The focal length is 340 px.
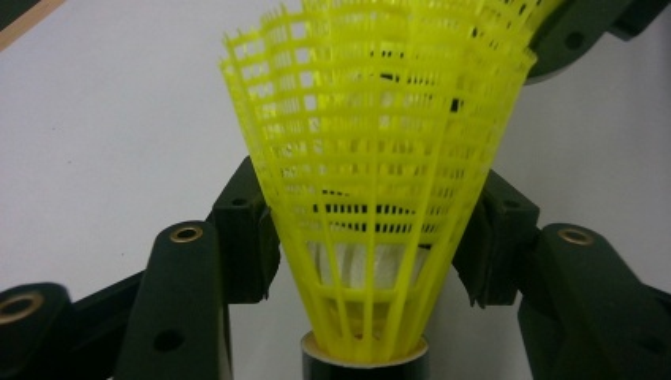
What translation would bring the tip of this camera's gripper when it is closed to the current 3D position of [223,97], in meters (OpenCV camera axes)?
(-0.068, -0.048, 0.085)

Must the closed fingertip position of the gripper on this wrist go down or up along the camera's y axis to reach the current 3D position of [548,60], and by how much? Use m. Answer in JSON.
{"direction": "up", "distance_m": 0.036}

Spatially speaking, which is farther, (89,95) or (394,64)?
(89,95)

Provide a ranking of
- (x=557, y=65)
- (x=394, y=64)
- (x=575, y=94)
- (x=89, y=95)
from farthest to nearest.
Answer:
(x=89, y=95) → (x=575, y=94) → (x=557, y=65) → (x=394, y=64)

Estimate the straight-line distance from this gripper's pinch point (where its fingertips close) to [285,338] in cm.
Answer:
6.1

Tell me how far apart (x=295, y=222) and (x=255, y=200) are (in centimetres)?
1.8

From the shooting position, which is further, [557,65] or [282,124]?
[557,65]

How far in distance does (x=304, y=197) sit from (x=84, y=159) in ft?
0.591

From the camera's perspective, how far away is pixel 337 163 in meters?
0.063

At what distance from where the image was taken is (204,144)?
175mm

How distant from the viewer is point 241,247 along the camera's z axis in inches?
3.24

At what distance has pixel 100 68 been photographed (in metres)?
0.234

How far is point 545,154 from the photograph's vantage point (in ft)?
0.449

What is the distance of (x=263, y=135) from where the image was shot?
0.066 metres

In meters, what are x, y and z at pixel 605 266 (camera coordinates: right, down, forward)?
(0.051, 0.014, 0.064)

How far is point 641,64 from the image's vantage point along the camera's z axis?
0.497 ft

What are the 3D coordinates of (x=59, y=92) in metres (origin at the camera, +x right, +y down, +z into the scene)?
(-0.185, -0.065, 0.228)

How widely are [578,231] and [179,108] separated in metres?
0.195

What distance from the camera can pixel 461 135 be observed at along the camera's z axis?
0.204 feet

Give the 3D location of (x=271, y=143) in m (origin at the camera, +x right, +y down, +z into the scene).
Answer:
(-0.012, -0.009, 0.066)

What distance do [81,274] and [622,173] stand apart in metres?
0.222

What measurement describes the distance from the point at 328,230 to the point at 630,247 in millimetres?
110

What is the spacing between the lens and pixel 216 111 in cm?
18.8

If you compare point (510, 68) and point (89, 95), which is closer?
point (510, 68)

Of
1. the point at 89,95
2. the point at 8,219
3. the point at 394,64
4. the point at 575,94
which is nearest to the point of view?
the point at 394,64

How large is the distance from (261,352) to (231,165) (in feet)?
0.282

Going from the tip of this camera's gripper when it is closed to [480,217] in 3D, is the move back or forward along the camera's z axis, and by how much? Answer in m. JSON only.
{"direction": "back", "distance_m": 0.024}
